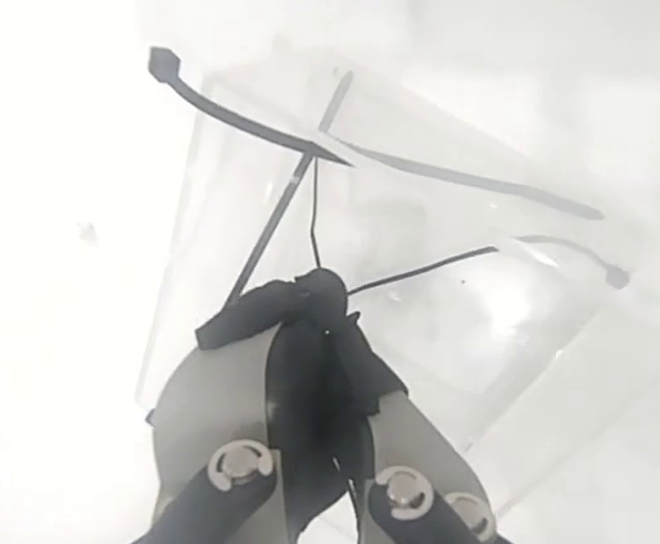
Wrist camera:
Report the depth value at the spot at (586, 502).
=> 6.3 inches
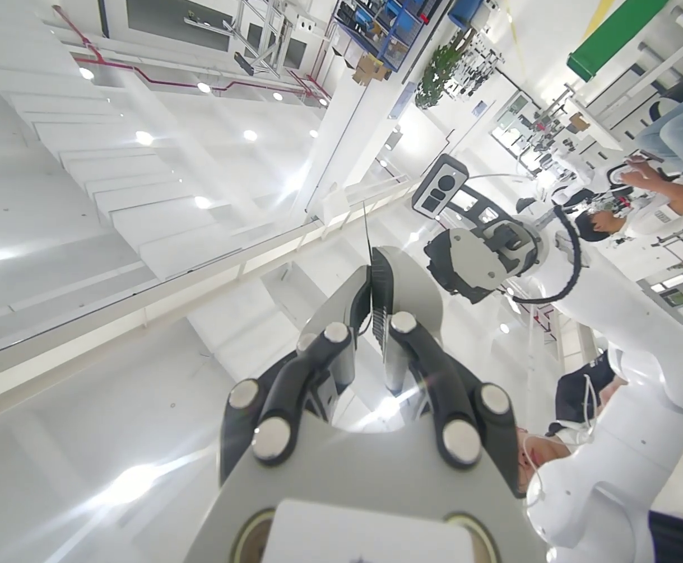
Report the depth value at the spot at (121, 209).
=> 146.4 inches
